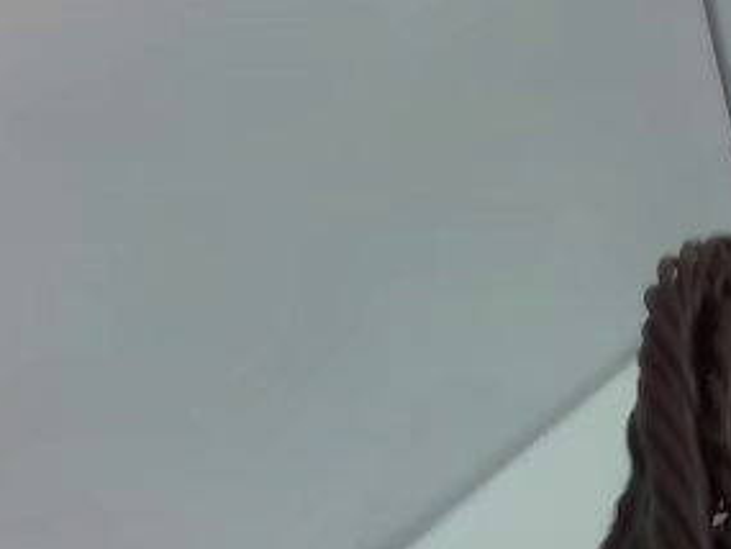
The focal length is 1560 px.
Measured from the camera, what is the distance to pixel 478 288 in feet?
1.577

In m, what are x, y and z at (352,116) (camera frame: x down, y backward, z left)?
(-0.044, -0.430, 0.004)

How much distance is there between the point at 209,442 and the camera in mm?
442

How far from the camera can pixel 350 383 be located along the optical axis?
1.525ft

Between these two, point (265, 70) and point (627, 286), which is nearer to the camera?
point (265, 70)

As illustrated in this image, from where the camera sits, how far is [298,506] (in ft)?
1.543

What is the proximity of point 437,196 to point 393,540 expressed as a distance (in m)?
0.116

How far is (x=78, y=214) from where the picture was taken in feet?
1.284

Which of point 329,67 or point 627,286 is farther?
point 627,286

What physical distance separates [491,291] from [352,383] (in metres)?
0.055

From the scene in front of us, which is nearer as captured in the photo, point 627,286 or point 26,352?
point 26,352

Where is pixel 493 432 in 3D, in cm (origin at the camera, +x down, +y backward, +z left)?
(5.2, -50.8, -4.2)

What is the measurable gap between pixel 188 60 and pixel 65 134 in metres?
0.037

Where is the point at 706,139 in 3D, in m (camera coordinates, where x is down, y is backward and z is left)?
(-0.045, -0.517, -0.113)

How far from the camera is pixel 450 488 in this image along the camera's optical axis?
0.505m

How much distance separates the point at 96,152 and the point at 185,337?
62 mm

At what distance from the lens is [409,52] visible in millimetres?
434

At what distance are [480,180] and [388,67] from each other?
5.3 centimetres

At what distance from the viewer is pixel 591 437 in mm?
510

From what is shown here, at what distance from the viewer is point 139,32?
1.259 ft

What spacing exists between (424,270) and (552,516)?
0.296ft
